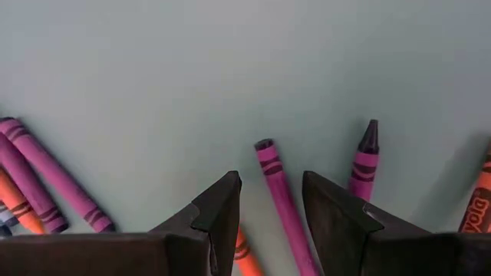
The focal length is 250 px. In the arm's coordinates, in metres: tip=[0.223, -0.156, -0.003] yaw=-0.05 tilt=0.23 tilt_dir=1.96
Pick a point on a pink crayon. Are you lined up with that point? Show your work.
Pink crayon: at (278, 191)
Where the gripper would land: (270, 183)
Offset right in the picture: about 0.003 m
Offset up in the picture: about -0.003 m
Picture right, in the arm's axes = (cos(yaw), sin(yaw)) = (cos(-0.05), sin(-0.05)) = (0.999, -0.050)
Picture up, in the arm's axes = (-sin(yaw), cos(yaw)) = (0.050, 0.999)
Move = offset right * picture right + offset up * picture up = 0.003 * (0.999, -0.050) + (-0.003) * (0.050, 0.999) = (0.003, -0.003) m
Target = tip + move = (0.223, -0.156) + (0.003, -0.003) = (0.226, -0.159) m
Distance to move = sqrt(0.003^2 + (-0.003)^2) = 0.004 m
Lined up (within 0.02 m)? 0.004 < 0.02, so yes
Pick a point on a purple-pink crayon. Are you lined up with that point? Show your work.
Purple-pink crayon: at (364, 165)
Where the gripper would land: (270, 183)
Offset right in the picture: about 0.038 m
Offset up in the picture: about 0.010 m
Picture right, in the arm's axes = (cos(yaw), sin(yaw)) = (cos(-0.05), sin(-0.05)) = (0.999, -0.050)
Picture up, in the arm's axes = (-sin(yaw), cos(yaw)) = (0.050, 0.999)
Move = offset right * picture right + offset up * picture up = 0.038 * (0.999, -0.050) + 0.010 * (0.050, 0.999) = (0.038, 0.008) m
Target = tip + move = (0.223, -0.156) + (0.038, 0.008) = (0.261, -0.148) m
Distance to move = sqrt(0.038^2 + 0.008^2) = 0.039 m
Lined up (within 0.02 m)? 0.039 >= 0.02, so no
